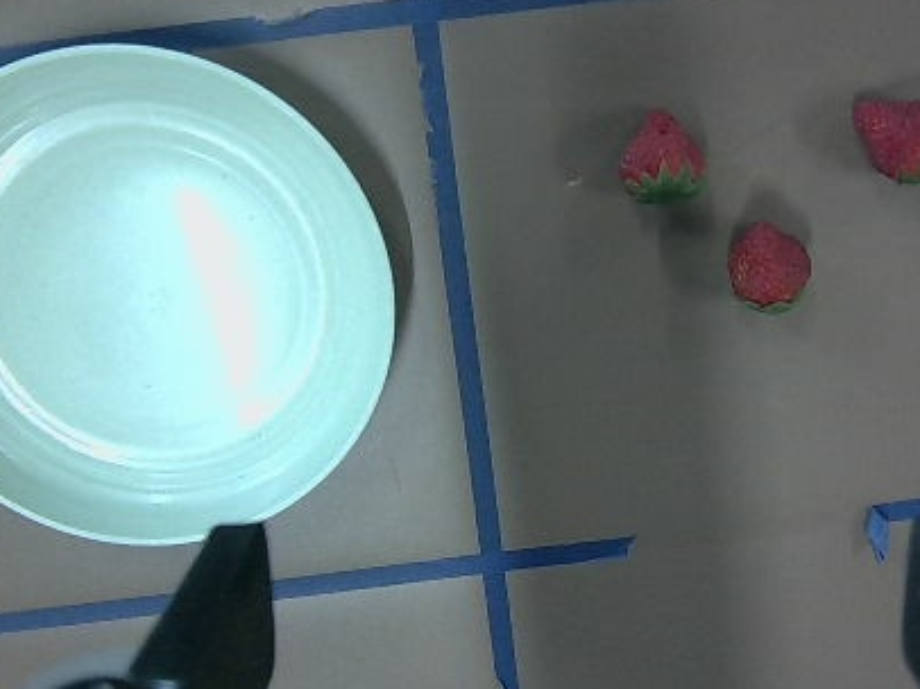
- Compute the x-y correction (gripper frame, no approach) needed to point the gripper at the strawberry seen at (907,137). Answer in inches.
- right 5.2 inches / up 1.8 inches
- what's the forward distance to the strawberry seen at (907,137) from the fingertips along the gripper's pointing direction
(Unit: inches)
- 10.0 inches
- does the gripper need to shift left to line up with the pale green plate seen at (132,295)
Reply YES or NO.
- YES
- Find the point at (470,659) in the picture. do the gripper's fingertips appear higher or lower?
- higher
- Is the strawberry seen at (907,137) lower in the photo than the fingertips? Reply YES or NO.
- NO
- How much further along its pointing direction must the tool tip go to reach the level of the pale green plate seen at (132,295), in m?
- 0.260 metres
